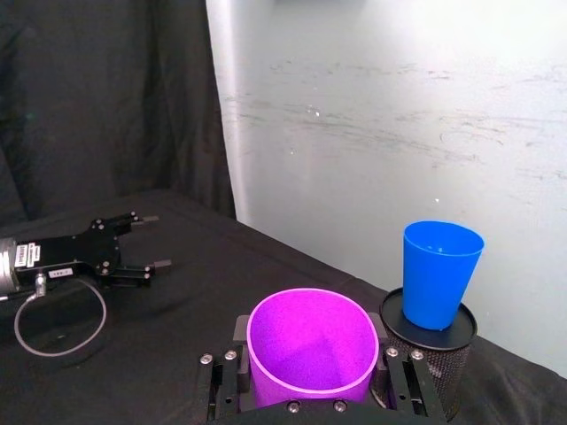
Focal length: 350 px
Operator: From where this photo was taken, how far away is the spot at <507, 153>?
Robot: The camera is 599 mm from the spot at <507, 153>.
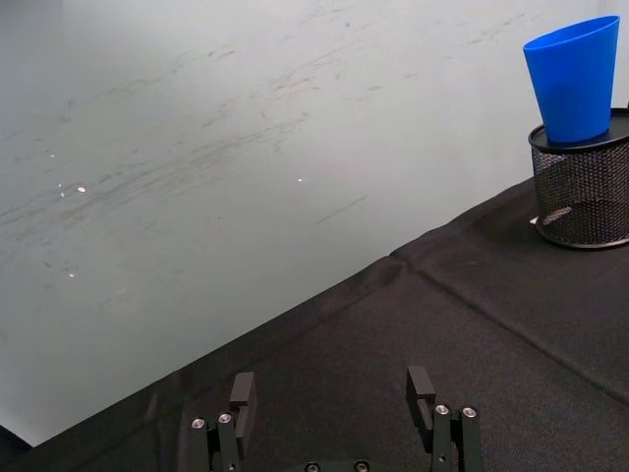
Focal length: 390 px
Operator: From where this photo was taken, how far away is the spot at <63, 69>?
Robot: The camera is 533 mm from the spot at <63, 69>.
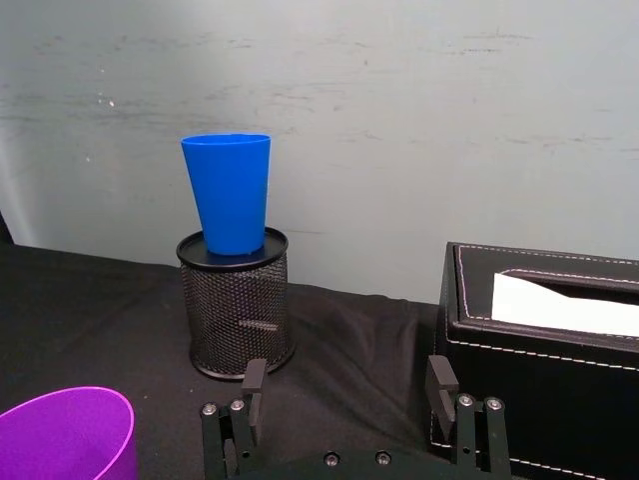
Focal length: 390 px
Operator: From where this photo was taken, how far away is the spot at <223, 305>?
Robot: The camera is 275 mm from the spot at <223, 305>.
